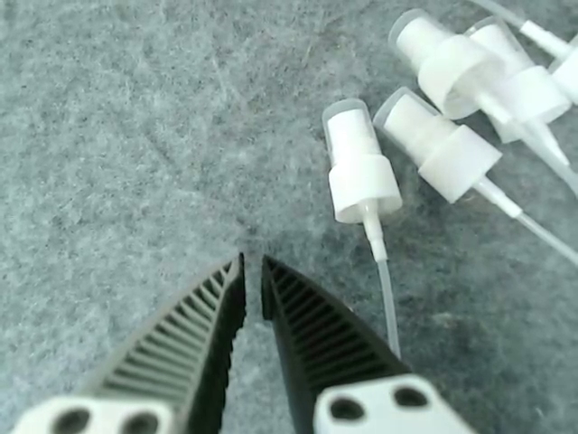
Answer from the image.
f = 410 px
Of the spot at pixel <527, 391> and the spot at pixel <26, 384>, the camera is farther from the spot at pixel <26, 384>.
The spot at pixel <527, 391> and the spot at pixel <309, 120> sit about 11.2 cm from each other.
The scene depth at the spot at pixel <60, 164> is 15.8 cm.
The z-distance from the camera to the spot at pixel <326, 14> is 15.2 cm.
